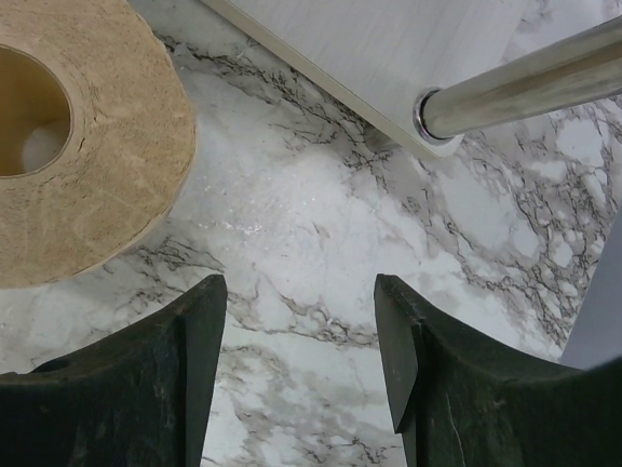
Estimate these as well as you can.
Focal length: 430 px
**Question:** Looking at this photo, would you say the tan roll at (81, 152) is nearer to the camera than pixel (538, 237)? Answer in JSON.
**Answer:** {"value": true}

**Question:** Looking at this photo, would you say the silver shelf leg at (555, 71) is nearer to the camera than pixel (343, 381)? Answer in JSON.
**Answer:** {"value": true}

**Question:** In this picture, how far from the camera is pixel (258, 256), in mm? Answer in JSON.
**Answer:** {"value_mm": 267}

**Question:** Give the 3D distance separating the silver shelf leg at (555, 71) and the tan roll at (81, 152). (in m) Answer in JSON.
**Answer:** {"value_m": 0.163}

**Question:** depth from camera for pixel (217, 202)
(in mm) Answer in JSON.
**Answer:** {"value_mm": 256}

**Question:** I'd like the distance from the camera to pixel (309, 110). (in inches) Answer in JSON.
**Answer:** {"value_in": 10.7}

